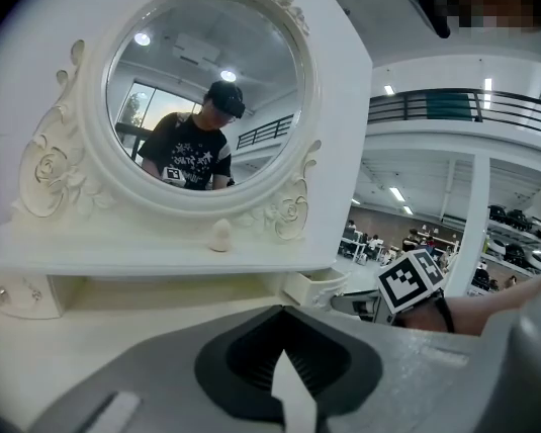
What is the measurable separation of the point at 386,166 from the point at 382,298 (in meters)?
3.743

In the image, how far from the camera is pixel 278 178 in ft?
1.186

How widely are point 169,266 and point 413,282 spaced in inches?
12.92

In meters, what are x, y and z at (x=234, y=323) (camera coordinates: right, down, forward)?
(-0.021, 0.059, 0.073)

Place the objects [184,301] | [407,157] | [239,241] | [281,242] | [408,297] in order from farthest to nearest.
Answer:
[407,157], [281,242], [239,241], [184,301], [408,297]

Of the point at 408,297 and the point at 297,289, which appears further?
the point at 297,289

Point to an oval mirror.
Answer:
[204, 95]

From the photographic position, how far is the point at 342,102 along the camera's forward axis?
48.0cm

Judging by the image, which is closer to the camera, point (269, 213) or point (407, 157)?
point (269, 213)

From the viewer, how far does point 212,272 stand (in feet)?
0.699

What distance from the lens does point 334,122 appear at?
46.9 cm

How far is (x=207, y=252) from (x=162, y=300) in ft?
0.387

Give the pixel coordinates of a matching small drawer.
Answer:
(16, 294)

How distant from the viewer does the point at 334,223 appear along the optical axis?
1.985ft

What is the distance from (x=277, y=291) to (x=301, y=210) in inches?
9.23

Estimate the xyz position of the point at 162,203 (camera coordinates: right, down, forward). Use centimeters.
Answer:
(-18.5, -2.4, 23.5)

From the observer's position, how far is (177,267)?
0.616 feet

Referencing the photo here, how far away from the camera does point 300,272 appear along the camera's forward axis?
12.84 inches

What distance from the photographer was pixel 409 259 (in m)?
0.158
